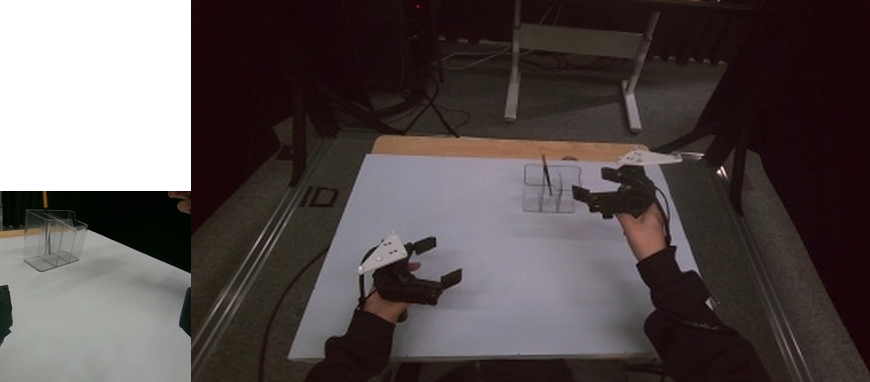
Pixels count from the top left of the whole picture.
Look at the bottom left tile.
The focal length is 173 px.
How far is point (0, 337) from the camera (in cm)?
8.0
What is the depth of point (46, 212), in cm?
34.7
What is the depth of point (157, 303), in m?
0.34
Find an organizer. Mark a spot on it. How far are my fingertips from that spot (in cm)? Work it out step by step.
Where the fingertips would meet: at (94, 298), depth ≈ 11.4 cm
Organizer: at (53, 239), depth ≈ 31.8 cm
Ahead = object depth - fingertip depth = 31.8 - 11.4 = 20.4 cm
Right of the fingertips ≈ -5.9 cm
Down from the fingertips ≈ -9.5 cm
Straight-line distance = √(ahead² + right² + down²) = √(20.4² + (-5.9)² + (-9.5)²) = 23.3 cm
